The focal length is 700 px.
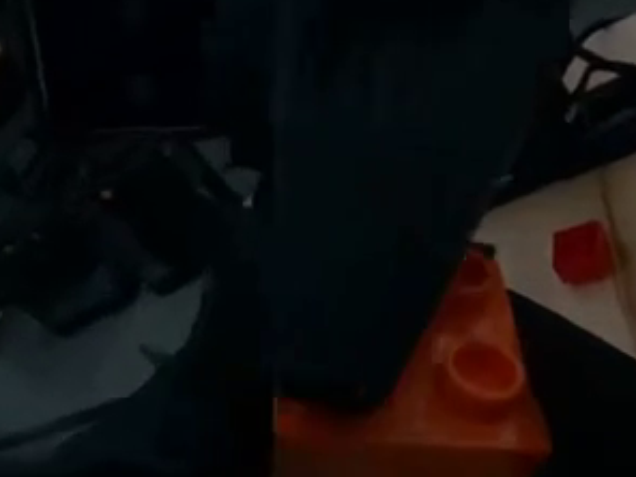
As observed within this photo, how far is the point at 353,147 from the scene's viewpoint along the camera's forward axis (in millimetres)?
89

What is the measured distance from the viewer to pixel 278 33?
104 millimetres

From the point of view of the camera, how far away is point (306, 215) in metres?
0.083

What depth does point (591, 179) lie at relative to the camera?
526 millimetres

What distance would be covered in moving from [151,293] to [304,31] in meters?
2.932

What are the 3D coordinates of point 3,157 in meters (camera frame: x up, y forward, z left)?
(0.399, 3.436, 1.549)

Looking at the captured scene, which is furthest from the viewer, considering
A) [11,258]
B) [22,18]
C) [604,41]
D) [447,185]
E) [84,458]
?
[11,258]

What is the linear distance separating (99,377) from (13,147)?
1.405 meters

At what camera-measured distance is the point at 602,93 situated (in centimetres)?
54.2

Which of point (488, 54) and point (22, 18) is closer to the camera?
point (488, 54)

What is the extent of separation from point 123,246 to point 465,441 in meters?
2.704

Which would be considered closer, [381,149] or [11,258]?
[381,149]

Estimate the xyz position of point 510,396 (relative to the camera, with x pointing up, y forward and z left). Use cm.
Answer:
(-1.8, 8.0, -2.2)

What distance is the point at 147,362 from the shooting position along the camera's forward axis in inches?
101.58

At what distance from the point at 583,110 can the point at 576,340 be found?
50.0cm

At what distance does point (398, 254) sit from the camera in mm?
81

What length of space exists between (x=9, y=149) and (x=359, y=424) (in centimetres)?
373.7

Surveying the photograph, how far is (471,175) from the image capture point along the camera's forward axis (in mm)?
87

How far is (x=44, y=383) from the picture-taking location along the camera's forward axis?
298.5 centimetres

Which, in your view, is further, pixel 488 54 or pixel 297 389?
pixel 488 54

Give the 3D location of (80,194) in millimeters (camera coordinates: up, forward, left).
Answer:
(165, 2589, 878)

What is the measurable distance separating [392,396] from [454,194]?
0.084 ft

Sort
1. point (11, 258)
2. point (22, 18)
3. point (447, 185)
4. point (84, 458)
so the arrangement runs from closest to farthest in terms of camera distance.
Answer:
point (84, 458), point (447, 185), point (22, 18), point (11, 258)
